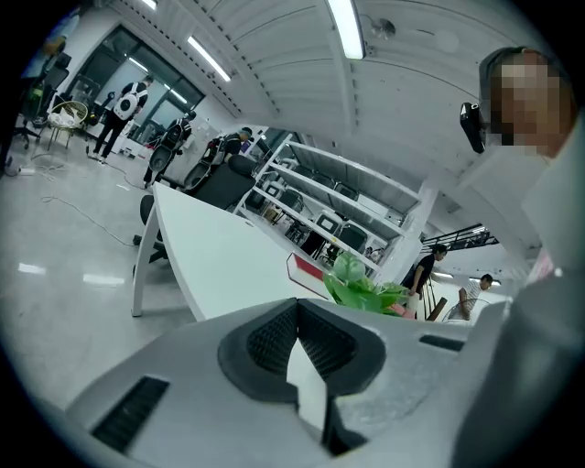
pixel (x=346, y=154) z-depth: 532 cm
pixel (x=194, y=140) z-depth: 269 cm
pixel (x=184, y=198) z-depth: 45 cm
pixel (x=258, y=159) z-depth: 527 cm
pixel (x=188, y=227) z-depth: 31 cm
